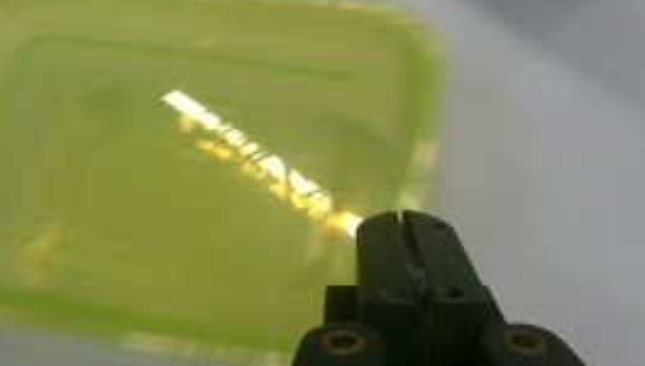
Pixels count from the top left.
By my estimate, the surface at 103,340 is 7.0 in from the camera.
The vector from the yellow-green translucent tray at 145,154 to the surface at 555,245 has a length of 6.1 in.
Of the yellow-green translucent tray at 145,154 and the surface at 223,345, the lower depth value goes to the surface at 223,345.
The z-distance from the camera to the surface at 555,245 is 7.1 in.
